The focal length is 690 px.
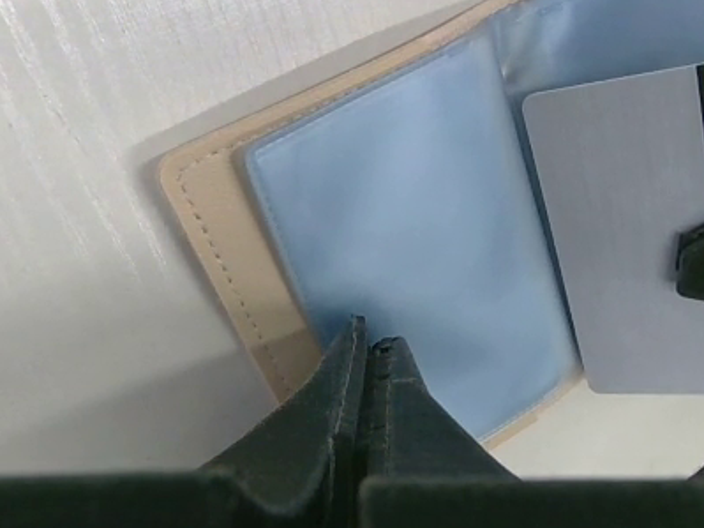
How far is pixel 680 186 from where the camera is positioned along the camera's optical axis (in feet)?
0.461

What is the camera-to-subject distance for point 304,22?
5.37 inches

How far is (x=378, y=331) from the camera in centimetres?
15.2

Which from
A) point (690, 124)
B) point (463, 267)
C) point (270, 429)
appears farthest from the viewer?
point (463, 267)

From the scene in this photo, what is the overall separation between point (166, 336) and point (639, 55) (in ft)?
0.416

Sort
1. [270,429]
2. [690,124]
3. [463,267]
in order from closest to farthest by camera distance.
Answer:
[270,429] → [690,124] → [463,267]

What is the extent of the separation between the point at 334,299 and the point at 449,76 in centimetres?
5.3

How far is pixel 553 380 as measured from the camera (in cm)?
17.9

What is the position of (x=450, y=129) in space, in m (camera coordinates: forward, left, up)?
(0.147, -0.021, 0.029)

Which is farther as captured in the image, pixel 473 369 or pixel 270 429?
pixel 473 369

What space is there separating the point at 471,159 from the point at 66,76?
81mm

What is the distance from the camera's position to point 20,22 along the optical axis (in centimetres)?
11.7

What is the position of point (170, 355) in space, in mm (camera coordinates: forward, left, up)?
(141, 36, -18)

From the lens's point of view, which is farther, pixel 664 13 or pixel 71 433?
pixel 664 13

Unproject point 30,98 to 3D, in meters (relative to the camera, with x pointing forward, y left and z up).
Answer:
(0.120, 0.054, 0.028)

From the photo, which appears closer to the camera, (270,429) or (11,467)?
(270,429)

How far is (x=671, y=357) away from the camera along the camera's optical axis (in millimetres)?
162

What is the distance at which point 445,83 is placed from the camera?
144mm

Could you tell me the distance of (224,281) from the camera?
0.463ft

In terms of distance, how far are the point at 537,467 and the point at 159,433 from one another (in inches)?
4.20

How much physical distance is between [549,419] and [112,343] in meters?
0.119

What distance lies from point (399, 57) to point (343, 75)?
0.045 ft

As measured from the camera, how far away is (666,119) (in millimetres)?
135
